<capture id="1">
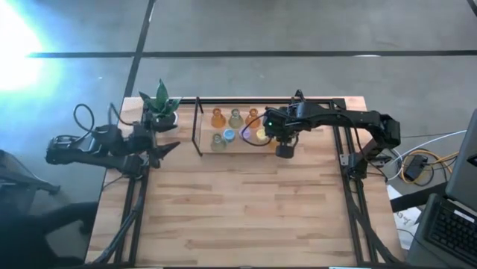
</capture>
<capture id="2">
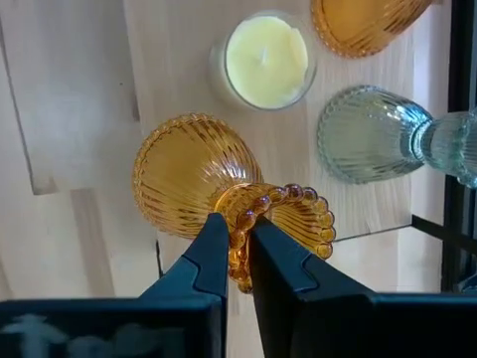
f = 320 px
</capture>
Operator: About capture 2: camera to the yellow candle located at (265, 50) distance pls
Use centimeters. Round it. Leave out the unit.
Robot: 18
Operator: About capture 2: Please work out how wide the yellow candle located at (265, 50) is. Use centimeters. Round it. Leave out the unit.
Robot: 5
